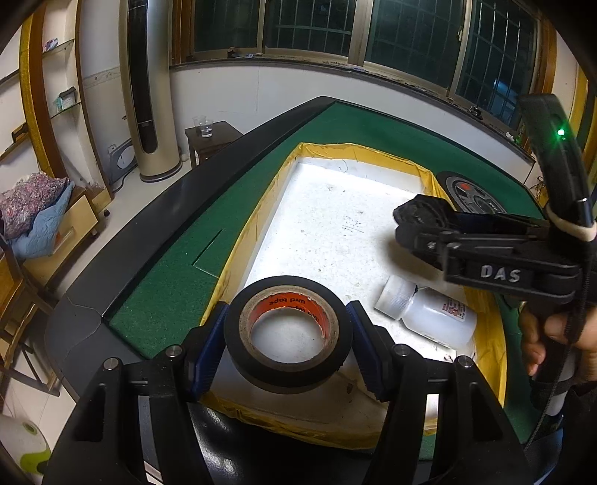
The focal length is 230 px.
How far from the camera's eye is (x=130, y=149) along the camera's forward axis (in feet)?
4.81

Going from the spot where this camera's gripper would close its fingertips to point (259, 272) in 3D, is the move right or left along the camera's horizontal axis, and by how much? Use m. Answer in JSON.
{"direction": "left", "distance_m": 0.021}

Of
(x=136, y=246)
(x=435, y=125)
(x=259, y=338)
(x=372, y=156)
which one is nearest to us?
(x=259, y=338)

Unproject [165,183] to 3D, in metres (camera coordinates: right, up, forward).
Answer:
(-0.922, 0.479, 1.532)

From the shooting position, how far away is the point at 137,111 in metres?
1.12

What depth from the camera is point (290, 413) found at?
0.353 ft

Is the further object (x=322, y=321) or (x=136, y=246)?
(x=136, y=246)

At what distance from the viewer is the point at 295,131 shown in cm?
38.9

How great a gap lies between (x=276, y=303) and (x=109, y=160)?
6.443 feet

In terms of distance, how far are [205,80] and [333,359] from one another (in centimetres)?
182.8

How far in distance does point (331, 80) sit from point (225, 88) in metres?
0.74

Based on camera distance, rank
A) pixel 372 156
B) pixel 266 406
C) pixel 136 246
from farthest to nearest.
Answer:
pixel 372 156, pixel 136 246, pixel 266 406

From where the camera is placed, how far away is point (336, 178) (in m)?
0.27

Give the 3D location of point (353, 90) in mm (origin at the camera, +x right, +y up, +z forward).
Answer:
(389, 928, 1099)

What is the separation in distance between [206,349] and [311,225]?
0.510 ft

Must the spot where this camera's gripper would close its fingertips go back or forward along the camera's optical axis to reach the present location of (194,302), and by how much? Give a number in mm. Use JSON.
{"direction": "forward", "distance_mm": 23}

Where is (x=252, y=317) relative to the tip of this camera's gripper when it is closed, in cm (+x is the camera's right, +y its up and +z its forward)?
(-1.6, 0.1, -2.5)

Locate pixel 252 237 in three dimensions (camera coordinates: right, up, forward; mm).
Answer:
(-26, 7, 170)

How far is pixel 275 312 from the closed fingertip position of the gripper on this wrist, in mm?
24

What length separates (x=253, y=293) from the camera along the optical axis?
111 mm

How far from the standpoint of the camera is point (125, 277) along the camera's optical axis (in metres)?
0.15

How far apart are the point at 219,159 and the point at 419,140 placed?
50.7 cm

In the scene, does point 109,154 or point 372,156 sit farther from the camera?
point 109,154

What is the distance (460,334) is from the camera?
11.3cm

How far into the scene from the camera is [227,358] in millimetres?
127

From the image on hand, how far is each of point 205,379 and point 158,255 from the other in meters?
0.13

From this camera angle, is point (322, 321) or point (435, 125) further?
point (435, 125)
